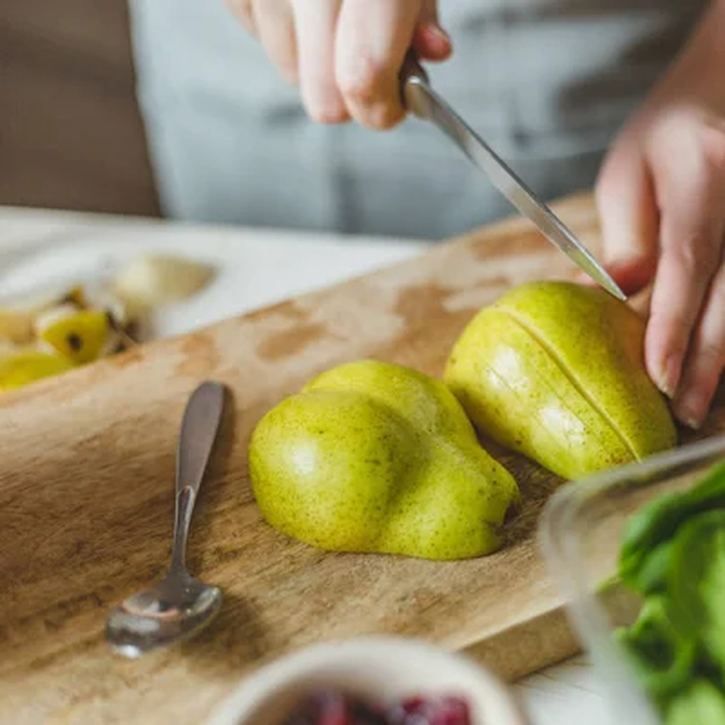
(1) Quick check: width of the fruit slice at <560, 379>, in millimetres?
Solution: about 68 mm
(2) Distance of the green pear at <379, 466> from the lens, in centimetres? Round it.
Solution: about 62 cm
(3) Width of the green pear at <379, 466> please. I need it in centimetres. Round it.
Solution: about 7 cm
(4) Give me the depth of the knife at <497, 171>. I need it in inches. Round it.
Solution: about 26 in
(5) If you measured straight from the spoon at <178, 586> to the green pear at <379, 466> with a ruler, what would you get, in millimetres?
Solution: about 81 mm
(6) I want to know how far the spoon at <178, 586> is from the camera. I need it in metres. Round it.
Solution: about 0.61 m
